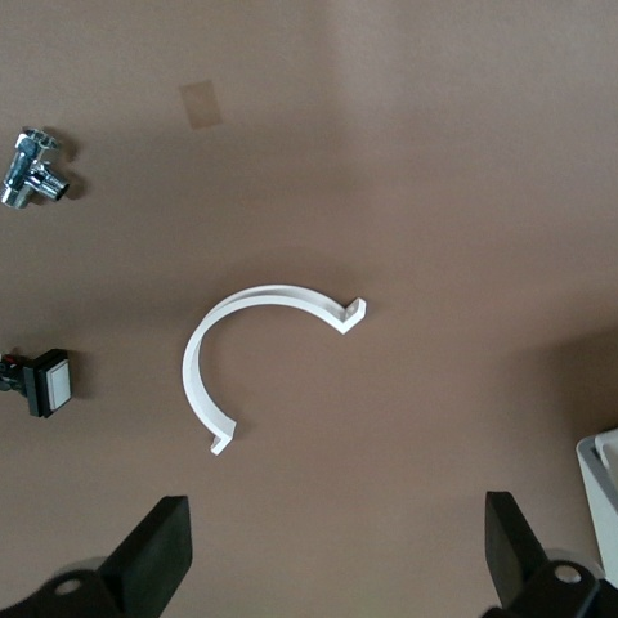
up or down in the picture so the gripper points at the metal valve @ [34, 171]
a) up b) down
a

Do you know how far the fingertips are from the black switch @ [37, 381]?
a) 14.2 inches b) 9.7 inches
a

How far ahead of your fingertips is the metal valve @ [34, 171], counting only the way the gripper faces?
a) 5.3 inches b) 8.0 inches
b

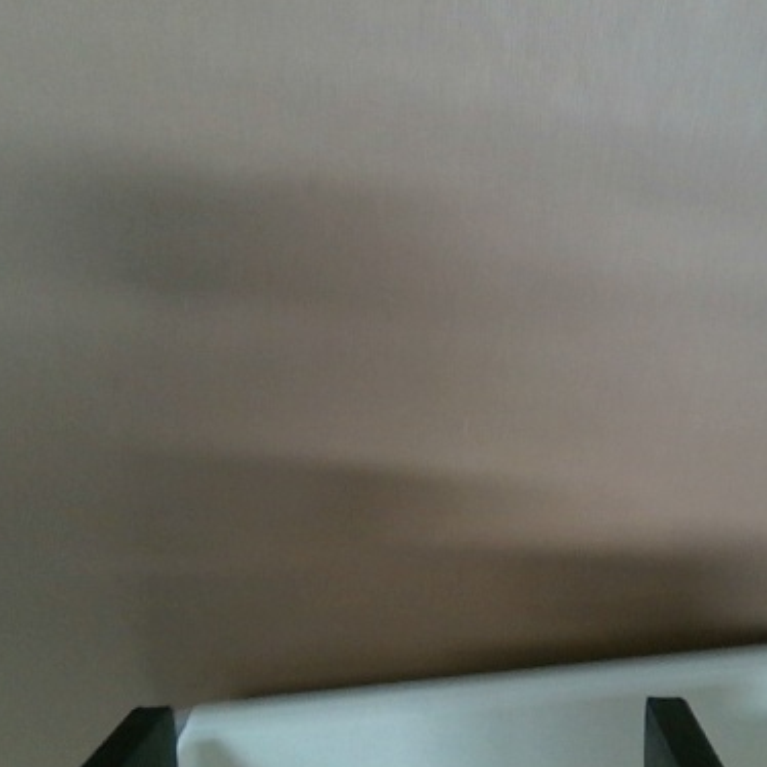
up or down in the picture so the gripper points at the white drawer @ [624, 759]
a) up b) down
b

How far ahead of your fingertips is the white drawer @ [624, 759], counting only the way the gripper faces?
a) 6.0 inches b) 3.8 inches
b

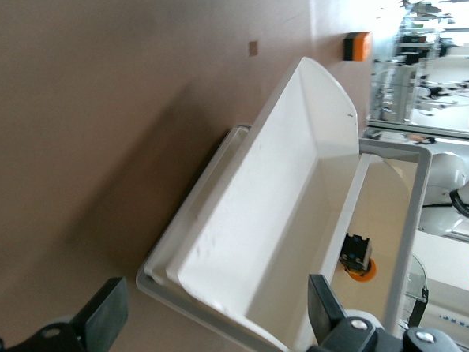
up or down in the picture so the gripper points at the drawer @ [284, 193]
a) up b) down
a

How far ahead of your fingertips is the drawer @ [284, 193], counting only the way the gripper faces?
a) 2.7 inches b) 1.5 inches c) 8.2 inches d) 4.7 inches
c

